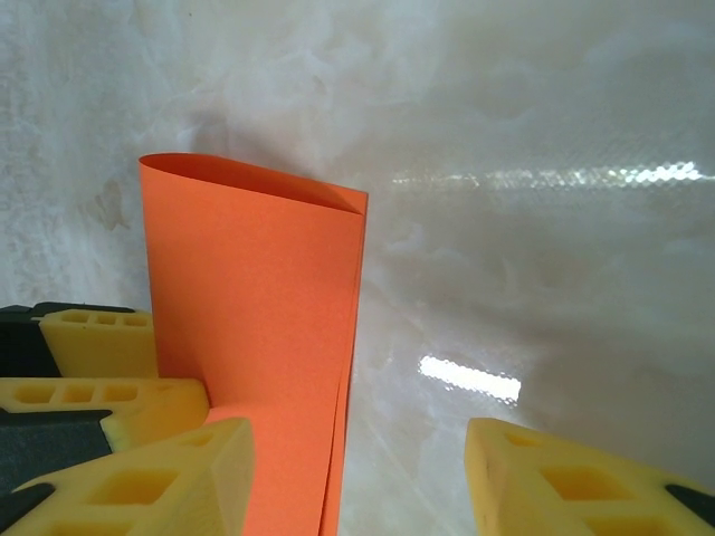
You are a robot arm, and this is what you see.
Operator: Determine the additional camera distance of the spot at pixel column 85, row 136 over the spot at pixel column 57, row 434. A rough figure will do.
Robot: The spot at pixel column 85, row 136 is farther by 121 millimeters.
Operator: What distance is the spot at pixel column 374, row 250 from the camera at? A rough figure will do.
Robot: The camera is 120 millimeters from the spot at pixel column 374, row 250.
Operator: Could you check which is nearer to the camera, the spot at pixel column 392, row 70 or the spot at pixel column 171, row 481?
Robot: the spot at pixel column 171, row 481
